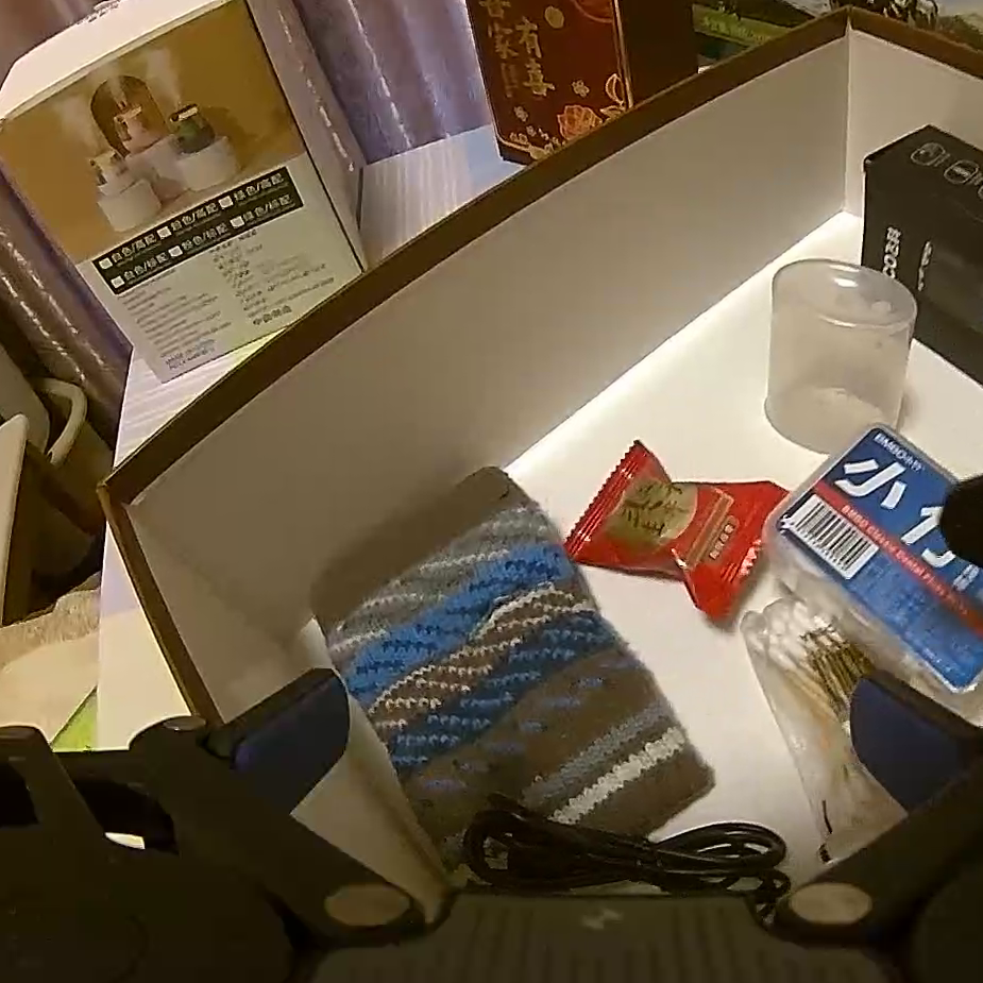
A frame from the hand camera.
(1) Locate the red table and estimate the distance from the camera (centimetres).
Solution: There isn't a red table in this view.
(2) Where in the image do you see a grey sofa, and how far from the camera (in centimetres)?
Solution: I can't see the grey sofa here.
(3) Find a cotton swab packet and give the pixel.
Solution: column 813, row 673
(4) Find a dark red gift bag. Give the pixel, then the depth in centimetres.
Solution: column 558, row 56, 35.4 centimetres
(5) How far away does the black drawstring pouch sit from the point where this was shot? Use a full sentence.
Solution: I can't spot any black drawstring pouch.
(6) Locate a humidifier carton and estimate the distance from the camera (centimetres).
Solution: column 175, row 173, 30.3 centimetres
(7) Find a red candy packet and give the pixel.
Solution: column 675, row 535
